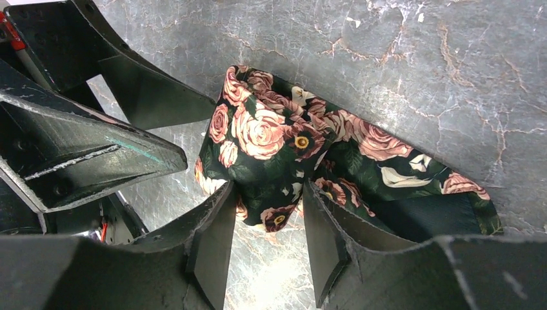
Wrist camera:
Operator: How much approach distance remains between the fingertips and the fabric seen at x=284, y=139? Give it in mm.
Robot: 8
